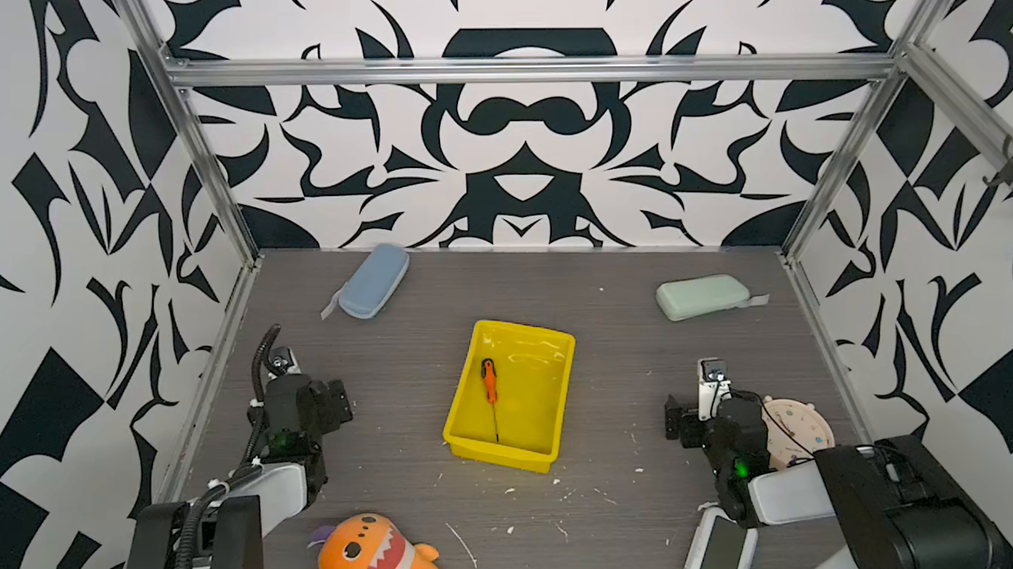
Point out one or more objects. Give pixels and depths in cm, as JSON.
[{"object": "orange black handled screwdriver", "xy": [488, 367], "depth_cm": 102.1}, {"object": "yellow plastic bin", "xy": [534, 367], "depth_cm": 104.7}]
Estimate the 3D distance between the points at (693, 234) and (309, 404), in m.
0.90
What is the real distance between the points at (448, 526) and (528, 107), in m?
0.72
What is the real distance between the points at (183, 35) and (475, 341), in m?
0.69
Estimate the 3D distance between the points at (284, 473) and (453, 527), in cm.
32.9
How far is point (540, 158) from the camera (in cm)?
111.5
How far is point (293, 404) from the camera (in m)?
0.71
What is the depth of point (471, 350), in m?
0.99
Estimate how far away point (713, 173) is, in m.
1.14
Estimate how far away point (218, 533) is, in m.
0.46
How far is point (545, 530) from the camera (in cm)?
86.3
